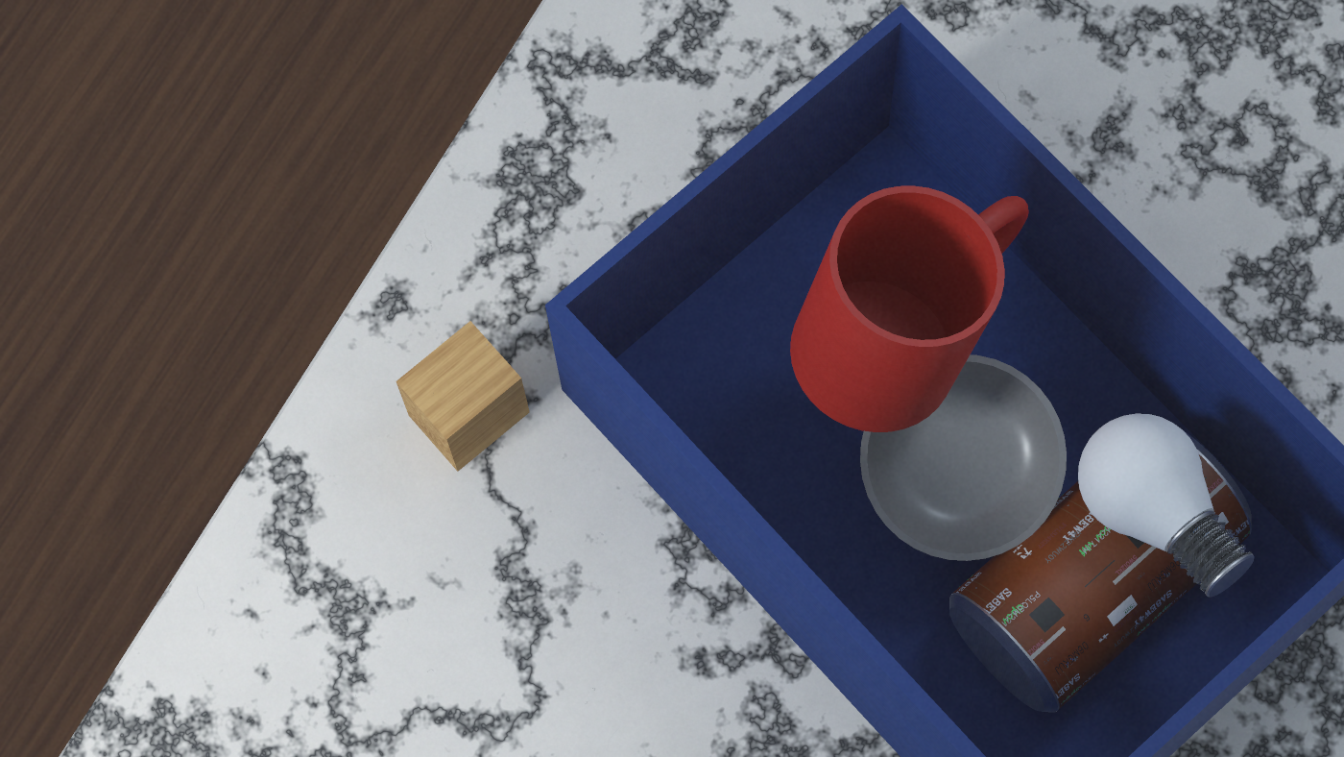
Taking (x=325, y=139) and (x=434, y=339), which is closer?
(x=434, y=339)

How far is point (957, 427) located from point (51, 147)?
1.02 metres

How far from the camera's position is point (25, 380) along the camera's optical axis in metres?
2.10

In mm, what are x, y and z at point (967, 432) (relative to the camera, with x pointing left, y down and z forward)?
(-126, 23, 1306)

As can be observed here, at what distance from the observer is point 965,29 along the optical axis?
1415mm

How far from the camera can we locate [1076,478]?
134.7 cm

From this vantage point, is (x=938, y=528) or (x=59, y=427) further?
(x=59, y=427)

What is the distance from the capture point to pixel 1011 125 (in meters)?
1.27

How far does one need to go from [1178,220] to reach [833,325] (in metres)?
0.24

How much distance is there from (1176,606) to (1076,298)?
143 mm

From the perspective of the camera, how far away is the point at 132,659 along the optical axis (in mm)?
1336

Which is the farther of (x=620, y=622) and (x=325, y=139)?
(x=325, y=139)

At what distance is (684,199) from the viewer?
1.26 m

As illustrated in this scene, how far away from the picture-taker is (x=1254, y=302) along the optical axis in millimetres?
1372

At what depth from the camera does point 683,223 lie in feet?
4.21

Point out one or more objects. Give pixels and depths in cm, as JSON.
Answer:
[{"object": "mug", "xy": [907, 291], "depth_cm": 129.4}, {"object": "bowl", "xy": [970, 466], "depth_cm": 130.5}]

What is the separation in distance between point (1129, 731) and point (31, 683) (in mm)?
954

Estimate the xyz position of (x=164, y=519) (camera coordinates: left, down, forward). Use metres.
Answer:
(0.344, 0.095, 2.063)
